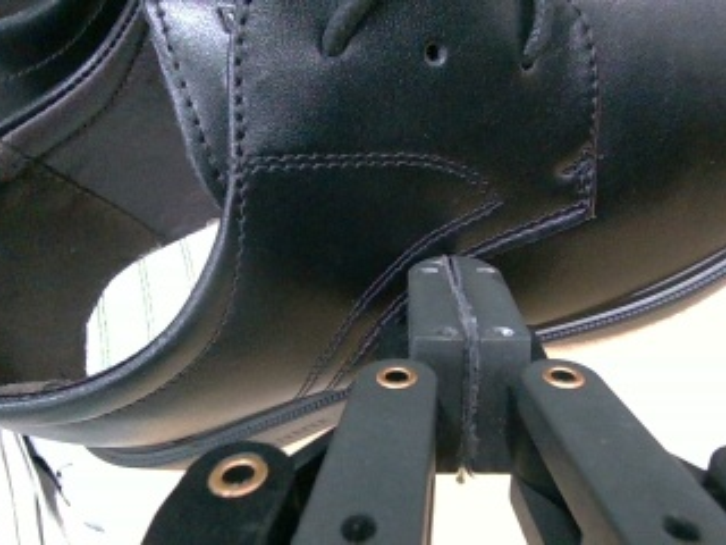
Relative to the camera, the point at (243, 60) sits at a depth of 8 centimetres.
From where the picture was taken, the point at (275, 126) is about 8 centimetres away.
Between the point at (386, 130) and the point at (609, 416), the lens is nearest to the point at (609, 416).
